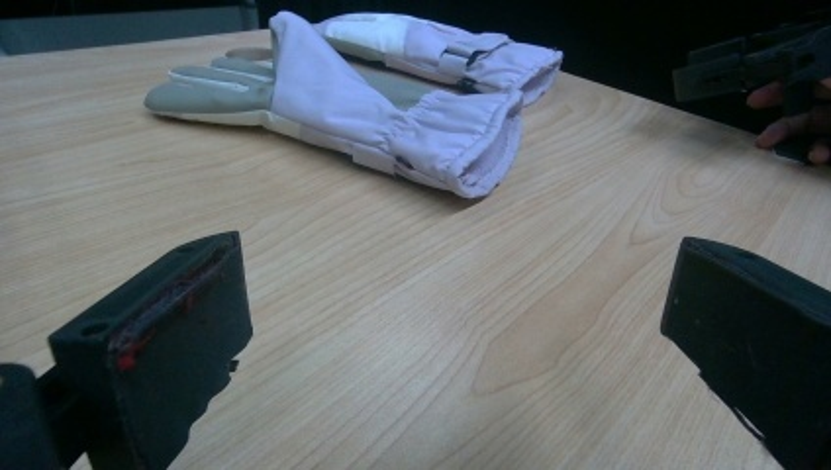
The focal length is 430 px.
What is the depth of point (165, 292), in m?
0.064
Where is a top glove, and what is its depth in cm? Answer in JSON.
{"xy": [488, 63], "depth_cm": 35.1}
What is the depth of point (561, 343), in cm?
16.2
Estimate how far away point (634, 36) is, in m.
0.434
